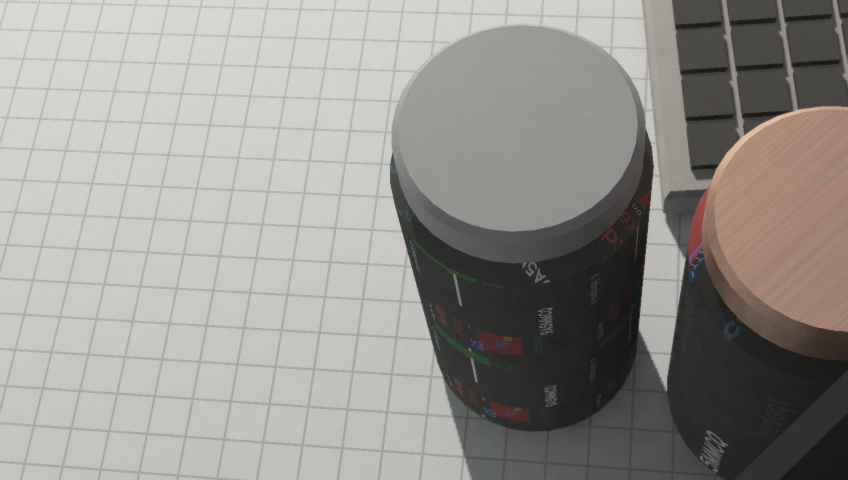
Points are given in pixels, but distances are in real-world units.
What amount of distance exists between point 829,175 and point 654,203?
14.3 centimetres

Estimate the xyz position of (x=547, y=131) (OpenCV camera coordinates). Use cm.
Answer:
(2.9, -2.6, 32.2)

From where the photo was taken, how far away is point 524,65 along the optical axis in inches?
13.02

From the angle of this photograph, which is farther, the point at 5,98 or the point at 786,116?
the point at 5,98

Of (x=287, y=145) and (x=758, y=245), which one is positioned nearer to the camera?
(x=758, y=245)

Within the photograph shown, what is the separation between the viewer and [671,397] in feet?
1.370

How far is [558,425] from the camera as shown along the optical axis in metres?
0.424

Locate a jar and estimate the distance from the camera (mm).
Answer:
(526, 220), 312 mm

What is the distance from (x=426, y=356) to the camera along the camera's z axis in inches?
17.69

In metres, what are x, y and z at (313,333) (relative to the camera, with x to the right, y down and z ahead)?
(-0.037, 0.032, 0.457)

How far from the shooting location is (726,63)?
467 mm

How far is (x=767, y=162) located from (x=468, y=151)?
72mm

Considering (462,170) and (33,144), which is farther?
(33,144)

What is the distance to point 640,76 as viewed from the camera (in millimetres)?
488

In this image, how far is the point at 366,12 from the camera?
51.4 cm

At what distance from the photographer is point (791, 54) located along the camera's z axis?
0.466 meters

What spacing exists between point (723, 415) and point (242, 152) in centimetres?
20.7

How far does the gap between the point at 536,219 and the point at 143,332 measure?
199mm
